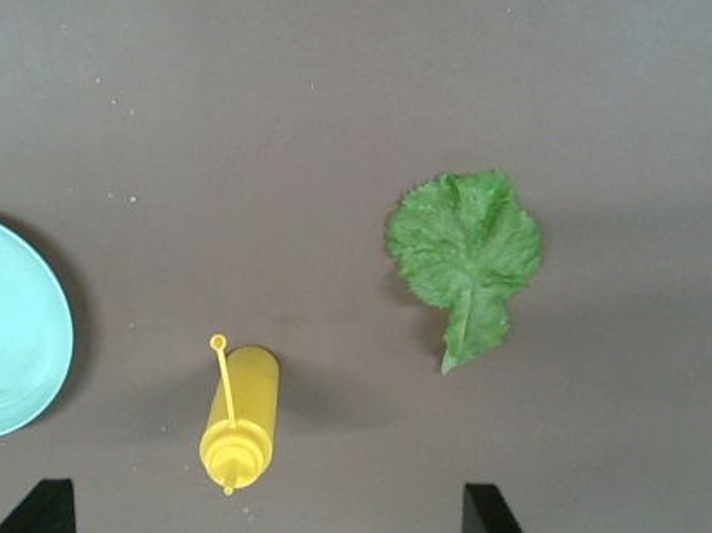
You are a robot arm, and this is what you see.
Would rotating the camera to the left push the green lettuce leaf further from the centre of view?
yes
With respect to the green lettuce leaf, does a rightward slide of the gripper in the camera image move it toward it or away from it?
toward it
Taking x to grow rightward, would the offset dx = x_object - x_centre for the yellow squeeze bottle @ x=241, y=420 be negative or positive?
negative
If pixels are streamed from the bottom row upward, does the yellow squeeze bottle @ x=241, y=420 arrive after the green lettuce leaf?
no
Suppose the gripper picks items starting from the bottom of the frame and working up. Which of the yellow squeeze bottle @ x=241, y=420 or the green lettuce leaf does it pick second?
the green lettuce leaf
